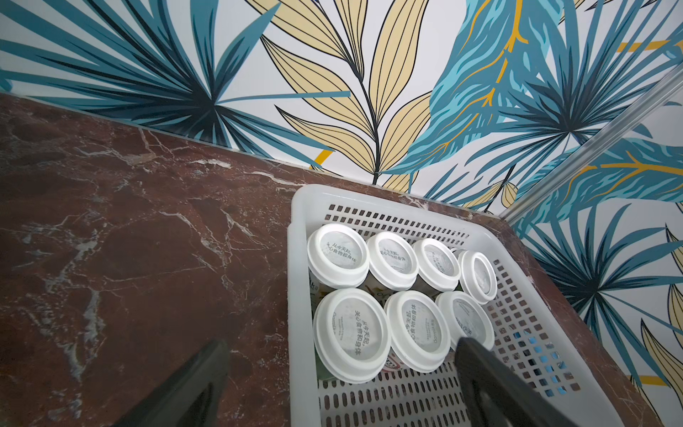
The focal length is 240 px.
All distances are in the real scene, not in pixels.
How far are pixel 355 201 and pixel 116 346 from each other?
0.826 feet

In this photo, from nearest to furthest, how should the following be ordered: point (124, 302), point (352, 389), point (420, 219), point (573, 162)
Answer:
point (124, 302), point (352, 389), point (420, 219), point (573, 162)

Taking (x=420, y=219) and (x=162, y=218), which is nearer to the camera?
(x=162, y=218)

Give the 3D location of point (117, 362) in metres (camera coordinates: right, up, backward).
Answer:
(-0.179, -0.113, -0.191)

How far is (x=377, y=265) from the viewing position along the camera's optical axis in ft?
0.888

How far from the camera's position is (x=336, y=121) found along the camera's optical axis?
1.467 ft

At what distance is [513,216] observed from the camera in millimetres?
781

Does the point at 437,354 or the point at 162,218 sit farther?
the point at 162,218

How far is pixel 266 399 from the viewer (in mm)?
217

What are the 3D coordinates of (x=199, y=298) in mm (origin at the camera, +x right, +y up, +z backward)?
(-145, -82, -245)

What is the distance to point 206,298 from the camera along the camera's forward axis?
24.8cm

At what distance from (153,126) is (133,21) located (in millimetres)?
136

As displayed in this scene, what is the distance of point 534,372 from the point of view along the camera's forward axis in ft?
1.005

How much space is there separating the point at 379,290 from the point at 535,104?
54.8 cm

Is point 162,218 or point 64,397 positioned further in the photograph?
point 162,218

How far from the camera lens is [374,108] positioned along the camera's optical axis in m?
0.448

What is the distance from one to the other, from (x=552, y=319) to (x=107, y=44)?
0.665 meters

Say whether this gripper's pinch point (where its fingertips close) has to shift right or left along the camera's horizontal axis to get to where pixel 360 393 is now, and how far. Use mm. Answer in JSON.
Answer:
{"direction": "right", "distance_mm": 21}

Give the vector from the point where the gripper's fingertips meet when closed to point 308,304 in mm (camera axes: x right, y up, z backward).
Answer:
(-24, -14, -84)

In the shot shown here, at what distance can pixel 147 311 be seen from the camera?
22.0cm

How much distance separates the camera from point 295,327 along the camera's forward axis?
0.538 feet

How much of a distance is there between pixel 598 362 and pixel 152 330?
0.774 m

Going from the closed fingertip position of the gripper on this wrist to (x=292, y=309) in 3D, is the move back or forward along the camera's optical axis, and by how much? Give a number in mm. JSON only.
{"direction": "forward", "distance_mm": 76}

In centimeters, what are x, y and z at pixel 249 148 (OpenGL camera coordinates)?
(-16.9, 11.2, -44.5)

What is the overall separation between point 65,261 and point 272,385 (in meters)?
0.217

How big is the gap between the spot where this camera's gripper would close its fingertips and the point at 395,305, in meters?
0.159

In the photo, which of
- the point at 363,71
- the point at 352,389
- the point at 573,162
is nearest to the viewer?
the point at 352,389
